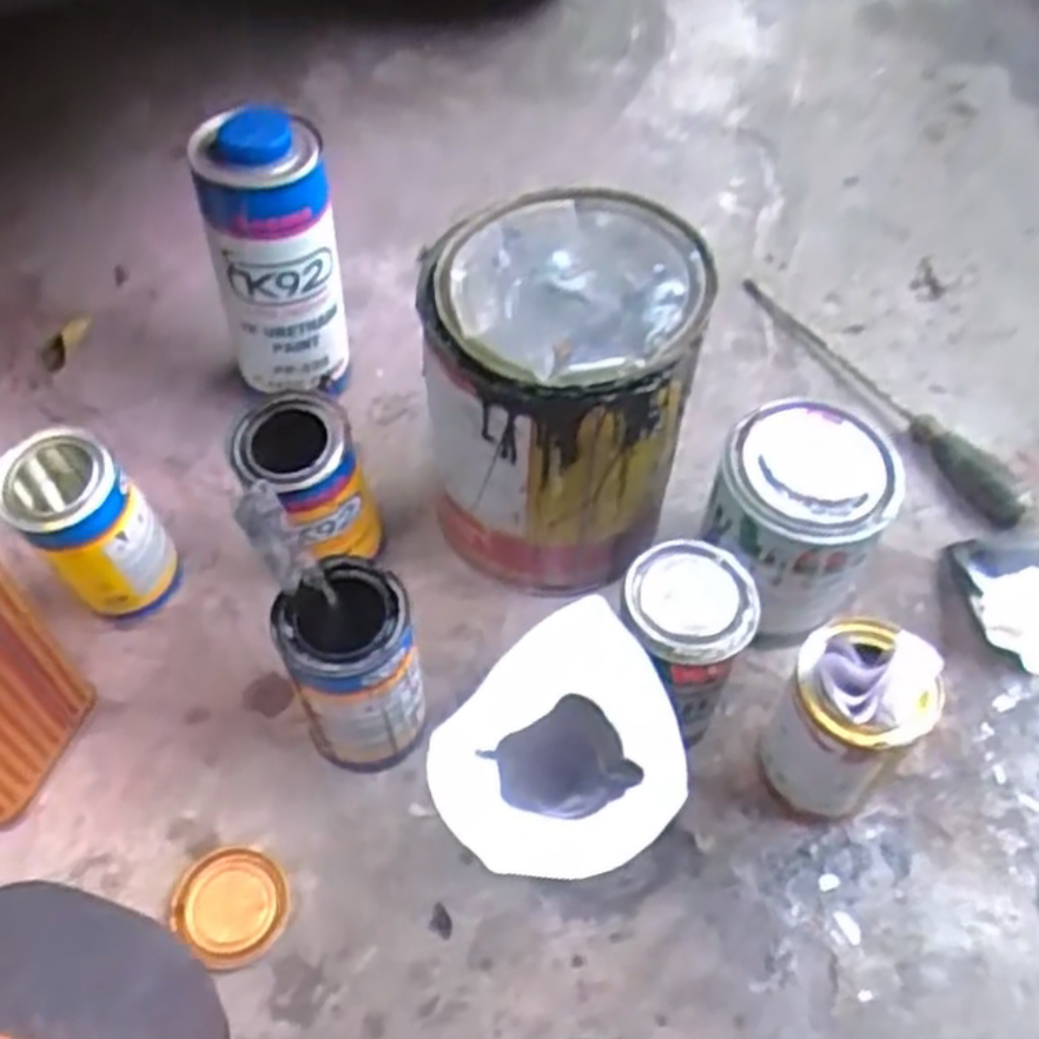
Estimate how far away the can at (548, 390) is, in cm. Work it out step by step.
Endpoints: (566, 189), (566, 593)
True span ≈ 24.9 cm
Span in pixels = 593 - 189 = 404 px
Focal length ≈ 1020 px
Distance from the camera = focal length × true span / span in pixels = 1020 × 24.9 / 404 = 62.9 cm
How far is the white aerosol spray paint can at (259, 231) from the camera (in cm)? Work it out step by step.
Endpoints: (248, 105), (291, 390)
True span ≈ 19.7 cm
Span in pixels = √((291 - 248)² + (390 - 105)²) = 288 px
Distance from the camera = focal length × true span / span in pixels = 1020 × 19.7 / 288 = 69.8 cm
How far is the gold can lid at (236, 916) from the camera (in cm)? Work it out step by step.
Endpoints: (229, 846), (229, 969)
True span ≈ 6.9 cm
Span in pixels = 969 - 846 = 123 px
Distance from the camera = focal length × true span / span in pixels = 1020 × 6.9 / 123 = 57.2 cm
